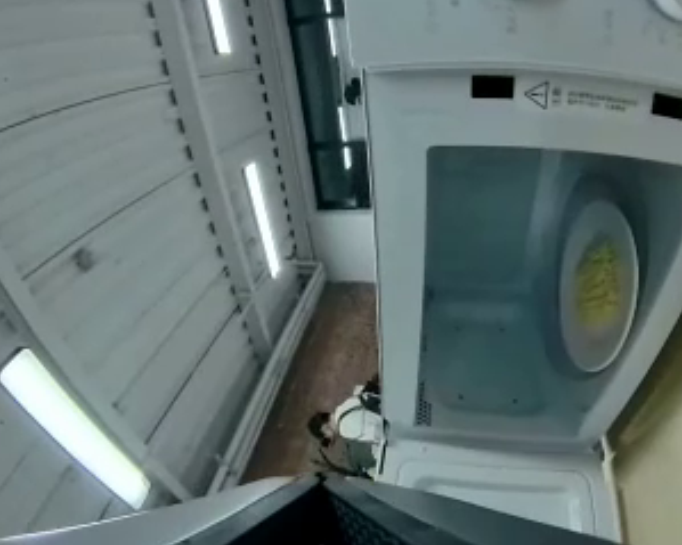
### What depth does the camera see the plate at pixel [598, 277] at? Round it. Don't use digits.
Twenty-seven centimetres.

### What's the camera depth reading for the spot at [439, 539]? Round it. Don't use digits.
Six centimetres.

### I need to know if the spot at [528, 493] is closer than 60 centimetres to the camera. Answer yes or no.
Yes.

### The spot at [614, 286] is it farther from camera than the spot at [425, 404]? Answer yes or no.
No.

